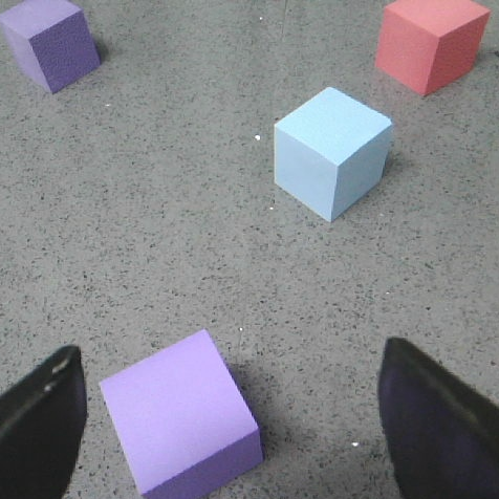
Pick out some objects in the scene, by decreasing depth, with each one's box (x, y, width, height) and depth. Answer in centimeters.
1. red cube: [375, 0, 116, 95], 43.1 cm
2. light blue cube: [275, 88, 118, 133], 35.0 cm

